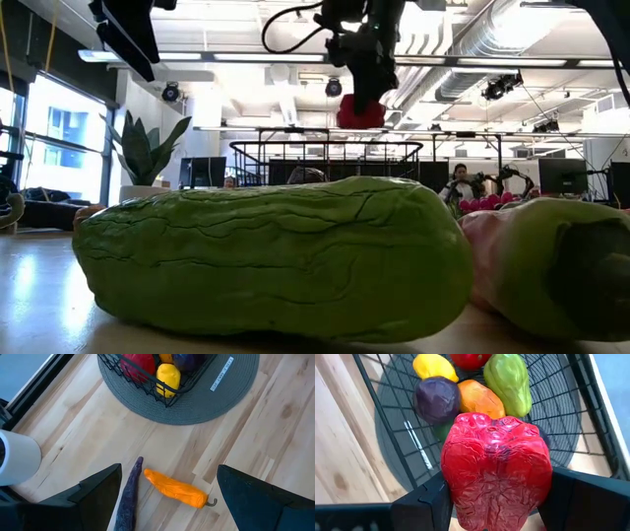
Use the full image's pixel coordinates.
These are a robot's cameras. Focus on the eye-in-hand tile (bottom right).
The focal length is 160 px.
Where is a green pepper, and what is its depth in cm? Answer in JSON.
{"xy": [509, 383], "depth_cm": 23.1}
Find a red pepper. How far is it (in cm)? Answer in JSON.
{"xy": [497, 467], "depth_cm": 7.3}
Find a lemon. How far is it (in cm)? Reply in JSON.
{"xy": [434, 366], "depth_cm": 23.4}
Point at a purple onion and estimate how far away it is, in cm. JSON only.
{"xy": [436, 399], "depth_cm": 20.4}
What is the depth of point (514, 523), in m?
0.089
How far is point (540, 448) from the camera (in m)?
0.073
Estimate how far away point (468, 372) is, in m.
0.282
